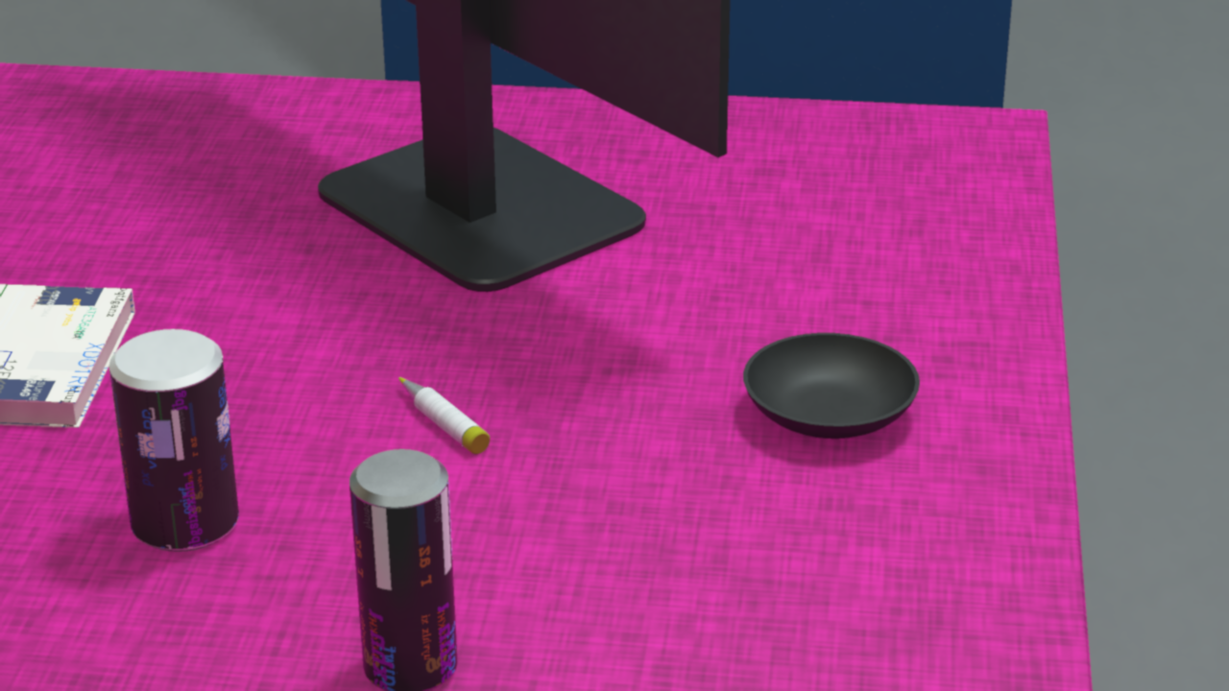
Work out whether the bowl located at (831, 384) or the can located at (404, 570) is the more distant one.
the bowl
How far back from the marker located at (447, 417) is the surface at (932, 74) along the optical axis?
approx. 164 cm
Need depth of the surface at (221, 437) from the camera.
approx. 144 cm
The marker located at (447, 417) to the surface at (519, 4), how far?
approx. 32 cm
